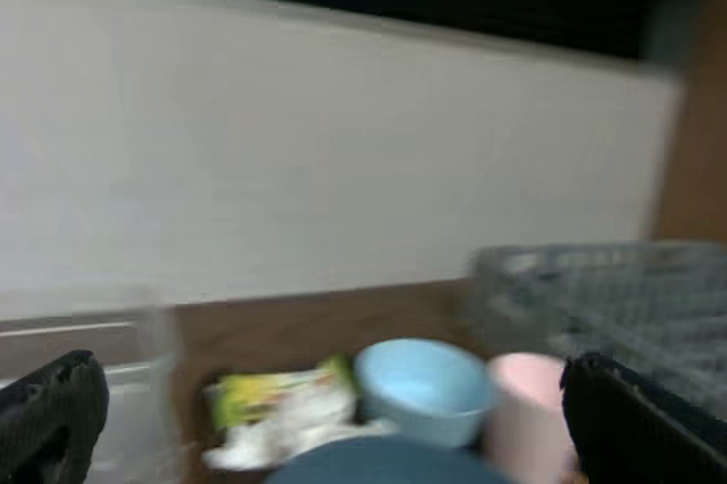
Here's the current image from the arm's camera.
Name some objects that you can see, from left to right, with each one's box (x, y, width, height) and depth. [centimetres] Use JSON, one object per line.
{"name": "light blue cup", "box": [355, 339, 142, 108], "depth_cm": 50.2}
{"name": "pink cup", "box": [486, 354, 88, 130], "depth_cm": 38.2}

